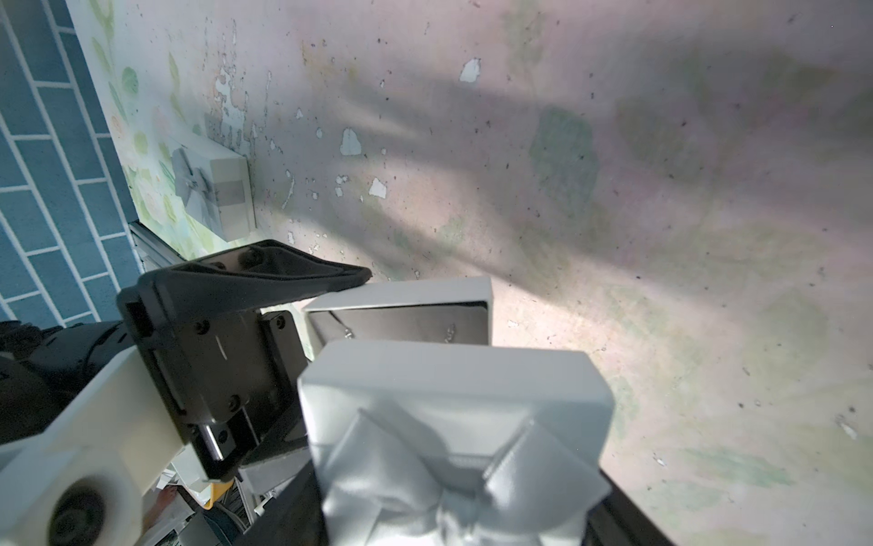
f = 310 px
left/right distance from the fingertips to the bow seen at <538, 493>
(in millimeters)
20 mm right
